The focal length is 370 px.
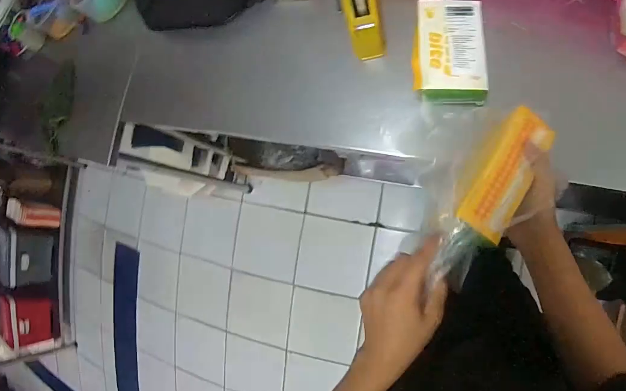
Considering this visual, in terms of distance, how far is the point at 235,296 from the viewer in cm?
158.9

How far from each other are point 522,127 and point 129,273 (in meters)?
1.957

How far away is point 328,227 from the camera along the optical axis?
1.486 metres

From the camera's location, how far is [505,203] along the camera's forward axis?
14.34 inches

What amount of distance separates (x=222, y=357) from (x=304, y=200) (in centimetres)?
85.5

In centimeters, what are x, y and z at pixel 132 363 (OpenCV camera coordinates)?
(-107.7, 91.9, 176.6)

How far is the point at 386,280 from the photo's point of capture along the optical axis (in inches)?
14.14

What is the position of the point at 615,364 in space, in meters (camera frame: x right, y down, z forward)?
(0.324, 0.202, 0.280)

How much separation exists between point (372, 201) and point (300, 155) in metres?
0.458

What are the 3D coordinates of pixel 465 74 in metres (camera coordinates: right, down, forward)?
(0.226, -0.186, 0.508)

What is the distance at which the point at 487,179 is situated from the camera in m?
0.373

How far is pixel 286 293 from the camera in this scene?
1523 millimetres

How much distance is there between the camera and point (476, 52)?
50.4 cm

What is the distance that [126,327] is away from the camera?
5.906ft

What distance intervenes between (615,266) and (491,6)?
2.910 feet

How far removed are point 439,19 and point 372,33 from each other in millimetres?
128

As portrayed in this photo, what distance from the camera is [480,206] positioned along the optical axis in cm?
36.5
